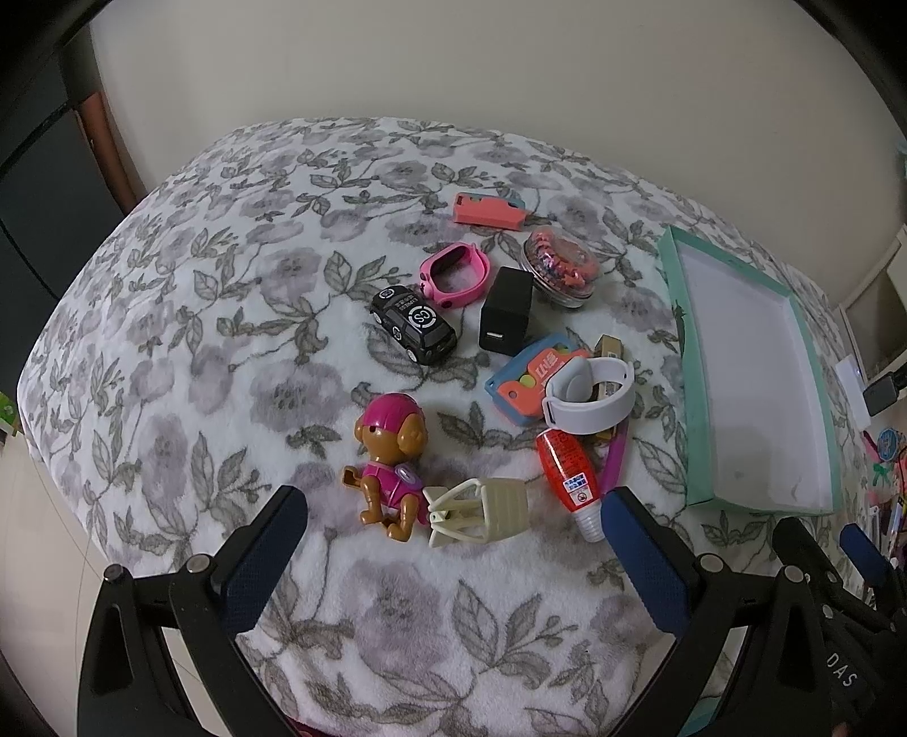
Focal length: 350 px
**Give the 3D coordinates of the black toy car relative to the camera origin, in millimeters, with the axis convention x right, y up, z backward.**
[-27, 45, -226]

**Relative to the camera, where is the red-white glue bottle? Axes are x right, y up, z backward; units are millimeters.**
[67, -45, -196]

